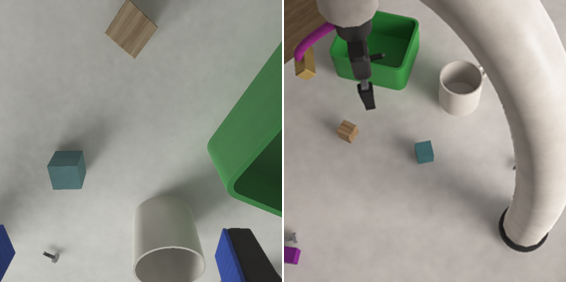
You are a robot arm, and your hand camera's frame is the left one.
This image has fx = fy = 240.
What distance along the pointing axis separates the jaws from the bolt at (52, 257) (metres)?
0.171 metres
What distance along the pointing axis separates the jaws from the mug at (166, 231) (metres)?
0.124 metres
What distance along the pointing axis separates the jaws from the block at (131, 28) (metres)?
0.154 metres
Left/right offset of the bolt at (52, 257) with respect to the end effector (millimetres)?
134 millimetres to the left
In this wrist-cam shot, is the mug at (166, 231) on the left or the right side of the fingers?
Right
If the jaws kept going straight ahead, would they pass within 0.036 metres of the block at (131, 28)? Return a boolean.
False
